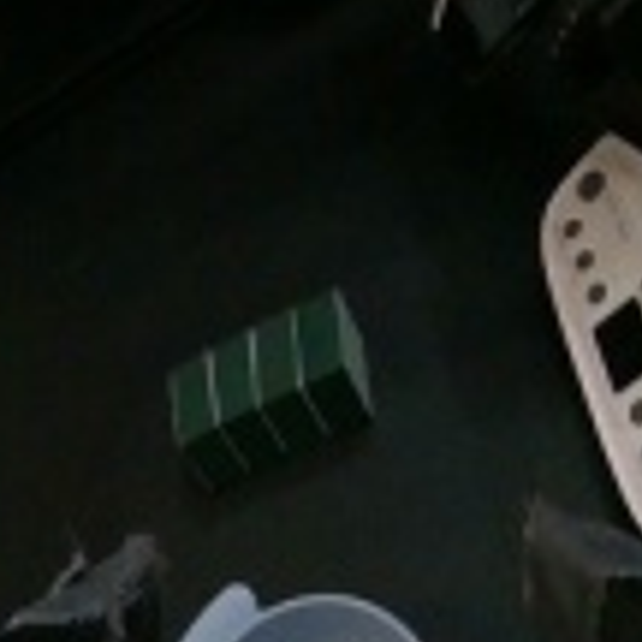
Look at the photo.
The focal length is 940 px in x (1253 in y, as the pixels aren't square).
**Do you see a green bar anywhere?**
Yes.

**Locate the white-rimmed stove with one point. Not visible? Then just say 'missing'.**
missing

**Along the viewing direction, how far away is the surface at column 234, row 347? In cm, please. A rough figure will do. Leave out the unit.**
48

